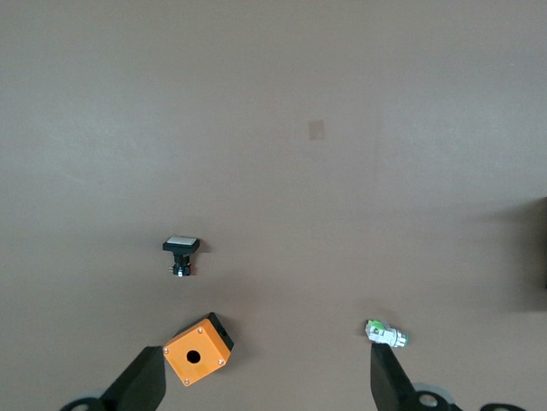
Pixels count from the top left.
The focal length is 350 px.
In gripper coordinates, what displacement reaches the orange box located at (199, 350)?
13.0 cm to the left, 16.7 cm down, 35.4 cm forward
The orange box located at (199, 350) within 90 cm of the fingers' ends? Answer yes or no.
Yes
